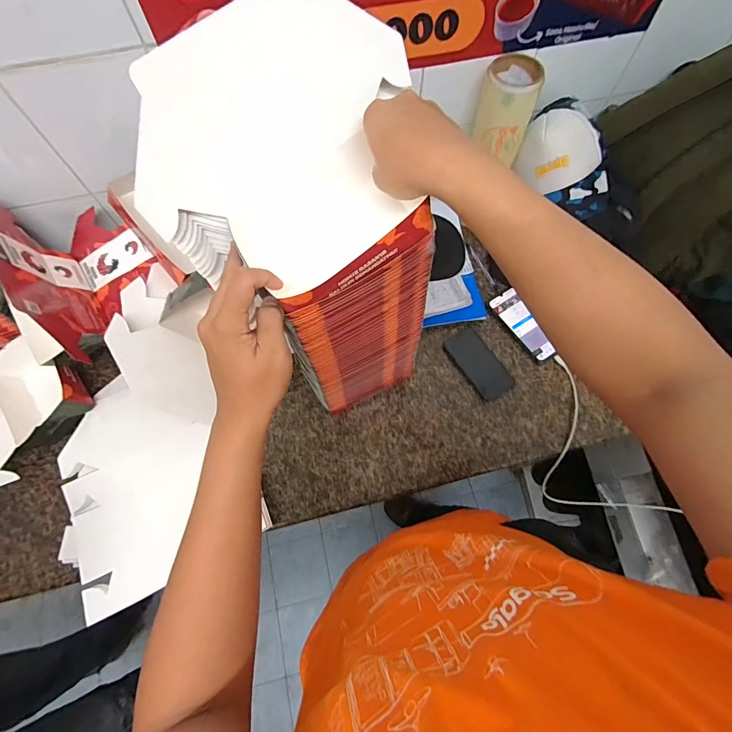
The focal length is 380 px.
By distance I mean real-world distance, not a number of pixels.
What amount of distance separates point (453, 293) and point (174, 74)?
0.597 meters

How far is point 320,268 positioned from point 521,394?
1.591 ft

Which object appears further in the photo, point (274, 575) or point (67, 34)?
point (274, 575)

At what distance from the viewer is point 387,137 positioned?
32.8 centimetres

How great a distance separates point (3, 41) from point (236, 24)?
0.424m

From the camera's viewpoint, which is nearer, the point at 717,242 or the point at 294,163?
the point at 294,163

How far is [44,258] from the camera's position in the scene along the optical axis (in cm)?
62.8

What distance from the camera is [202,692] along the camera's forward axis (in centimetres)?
29.1

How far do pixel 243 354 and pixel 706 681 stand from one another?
0.346 m

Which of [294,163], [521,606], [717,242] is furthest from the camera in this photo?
[717,242]

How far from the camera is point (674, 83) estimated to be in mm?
641

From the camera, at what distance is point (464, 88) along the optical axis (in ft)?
2.131

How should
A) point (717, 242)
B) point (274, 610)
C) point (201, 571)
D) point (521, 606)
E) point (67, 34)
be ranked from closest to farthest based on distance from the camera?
1. point (521, 606)
2. point (201, 571)
3. point (67, 34)
4. point (717, 242)
5. point (274, 610)

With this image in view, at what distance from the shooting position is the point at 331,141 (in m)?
0.385

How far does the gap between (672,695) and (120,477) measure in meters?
0.759

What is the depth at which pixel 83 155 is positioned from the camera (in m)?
0.624

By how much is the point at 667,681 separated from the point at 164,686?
335 millimetres

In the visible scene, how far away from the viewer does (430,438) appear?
710mm

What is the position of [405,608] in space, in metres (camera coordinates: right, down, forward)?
(0.036, 0.222, 0.351)

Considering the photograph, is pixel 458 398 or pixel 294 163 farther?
pixel 458 398

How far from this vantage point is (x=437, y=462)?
27.16 inches

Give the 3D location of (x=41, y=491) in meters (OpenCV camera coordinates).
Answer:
(-0.573, 0.221, 0.677)

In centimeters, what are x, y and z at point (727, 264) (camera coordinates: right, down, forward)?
(63.8, -17.9, 67.8)
